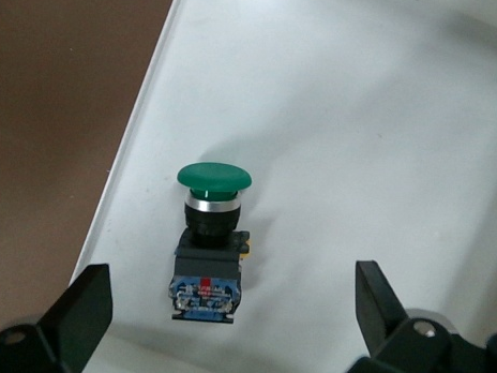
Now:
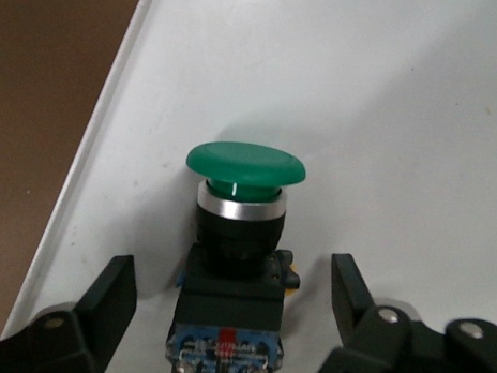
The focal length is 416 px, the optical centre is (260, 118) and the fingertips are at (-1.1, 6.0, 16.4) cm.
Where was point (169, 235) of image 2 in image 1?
[170, 222]
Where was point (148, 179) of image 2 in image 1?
[155, 187]
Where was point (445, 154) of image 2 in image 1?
[351, 165]
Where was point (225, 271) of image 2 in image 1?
[203, 243]
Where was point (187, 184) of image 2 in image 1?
[180, 190]
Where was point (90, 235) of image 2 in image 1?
[120, 224]
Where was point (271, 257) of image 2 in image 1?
[234, 235]
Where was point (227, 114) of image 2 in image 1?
[205, 143]
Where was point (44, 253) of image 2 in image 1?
[91, 237]
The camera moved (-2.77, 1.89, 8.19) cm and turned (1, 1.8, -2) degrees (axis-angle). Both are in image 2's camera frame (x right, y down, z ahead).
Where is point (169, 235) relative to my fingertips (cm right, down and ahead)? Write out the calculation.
Match in image 1: (170, 222)
Lens distortion: small
Without the rotation = (170, 222) rotated by (-1, -1.8, 2) degrees = (152, 227)
Disparity in x = 152 - 169 = -17 px
Pixels from centre = 152 - 260 = -108 px
Depth = (focal length × move right - pixels from centre × move ahead) / disparity = (416 × (-2.77) - (-108) × 8.19) / (-17) = (-1152.32 - (-884.52)) / (-17) = -267.8 / (-17) = 15.8 cm
Right of the camera = (x - centre x) × depth / focal length = (169 - 260) × 15.8 / 416 = -3.5 cm
Down from the camera = (y - centre y) × depth / focal length = (235 - 118) × 15.8 / 416 = 4.4 cm
Offset = (right, down, depth) - fingertips = (-3.5, 4.4, 15.8) - (-1.1, 6.0, 16.4) = (-2.4, -1.6, -0.6) cm
Would the fingertips close on that exact spot? maybe
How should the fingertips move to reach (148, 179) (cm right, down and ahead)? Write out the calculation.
Match in image 1: (155, 187)
Lens distortion: small
Without the rotation = (155, 187) rotated by (-1, -1.8, 2) degrees = (138, 191)
Disparity in y = 191 - 179 = 12 px
Pixels from centre = 191 - 118 = 73 px
Depth = (focal length × move down - pixels from centre × move ahead) / disparity = (416 × 1.89 - 73 × 8.19) / 12 = (786.24 - 597.87) / 12 = 188.37 / 12 = 15.7 cm
Right of the camera = (x - centre x) × depth / focal length = (148 - 260) × 15.7 / 416 = -4.2 cm
Down from the camera = (y - centre y) × depth / focal length = (179 - 118) × 15.7 / 416 = 2.3 cm
Offset = (right, down, depth) - fingertips = (-4.2, 2.3, 15.7) - (-1.1, 6.0, 16.4) = (-3.1, -3.7, -0.7) cm
Would the fingertips close on that exact spot? no
